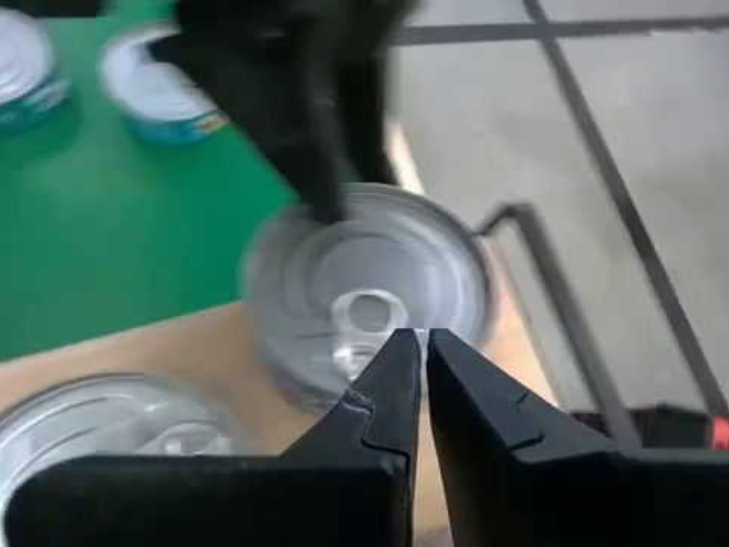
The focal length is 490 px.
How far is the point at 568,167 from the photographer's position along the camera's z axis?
5.069ft

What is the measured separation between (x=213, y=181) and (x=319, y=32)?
24.5 centimetres

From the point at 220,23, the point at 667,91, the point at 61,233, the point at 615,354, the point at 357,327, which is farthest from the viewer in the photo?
the point at 667,91

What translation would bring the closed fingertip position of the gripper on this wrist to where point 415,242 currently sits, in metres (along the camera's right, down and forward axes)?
(0.004, -0.029, 0.074)

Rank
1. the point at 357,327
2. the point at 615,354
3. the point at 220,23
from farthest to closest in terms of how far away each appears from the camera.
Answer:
the point at 615,354
the point at 357,327
the point at 220,23

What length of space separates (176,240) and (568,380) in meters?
1.121

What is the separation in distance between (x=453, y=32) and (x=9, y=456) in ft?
5.854

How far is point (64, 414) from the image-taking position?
0.481 feet

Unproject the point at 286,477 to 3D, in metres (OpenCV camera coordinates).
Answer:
(-0.005, 0.014, 0.035)

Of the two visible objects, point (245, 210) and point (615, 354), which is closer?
point (245, 210)

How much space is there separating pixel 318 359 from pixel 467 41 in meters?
1.728

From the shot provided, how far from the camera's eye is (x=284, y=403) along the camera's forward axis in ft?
0.621

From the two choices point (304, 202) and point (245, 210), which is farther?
point (245, 210)

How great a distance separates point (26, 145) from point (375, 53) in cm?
28.2

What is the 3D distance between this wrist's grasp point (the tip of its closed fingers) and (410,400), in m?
0.037

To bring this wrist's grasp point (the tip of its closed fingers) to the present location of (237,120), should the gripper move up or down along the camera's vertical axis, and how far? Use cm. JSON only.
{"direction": "up", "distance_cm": 6.8}

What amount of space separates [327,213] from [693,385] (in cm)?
156.5

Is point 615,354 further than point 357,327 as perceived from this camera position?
Yes

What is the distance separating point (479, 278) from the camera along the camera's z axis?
0.184 meters

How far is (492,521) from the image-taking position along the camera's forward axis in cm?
6.6

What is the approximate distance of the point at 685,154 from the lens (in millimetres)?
1679

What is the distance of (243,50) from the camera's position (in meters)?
0.152

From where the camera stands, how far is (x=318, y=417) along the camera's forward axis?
19.1cm

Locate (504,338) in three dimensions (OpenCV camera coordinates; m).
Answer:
(0.063, 0.029, 0.217)

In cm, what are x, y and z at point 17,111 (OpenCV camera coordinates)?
(-22.5, -10.5, 32.7)

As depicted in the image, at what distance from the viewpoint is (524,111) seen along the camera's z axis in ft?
5.201

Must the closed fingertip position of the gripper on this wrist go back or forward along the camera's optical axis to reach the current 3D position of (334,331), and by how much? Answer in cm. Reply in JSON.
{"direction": "forward", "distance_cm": 5.7}
